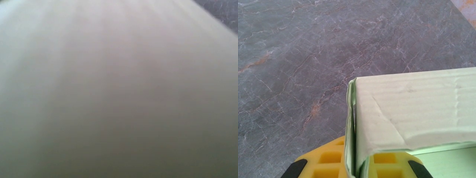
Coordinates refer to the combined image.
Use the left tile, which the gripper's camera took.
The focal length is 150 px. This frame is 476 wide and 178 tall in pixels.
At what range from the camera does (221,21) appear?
0.686 feet

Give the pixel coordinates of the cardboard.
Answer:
(111,92)

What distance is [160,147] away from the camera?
3.10 inches

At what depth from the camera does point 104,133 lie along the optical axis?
0.083 m

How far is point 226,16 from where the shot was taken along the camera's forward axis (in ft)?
0.687

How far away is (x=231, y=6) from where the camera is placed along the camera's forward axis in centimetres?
21.1

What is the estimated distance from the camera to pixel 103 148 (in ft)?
0.259
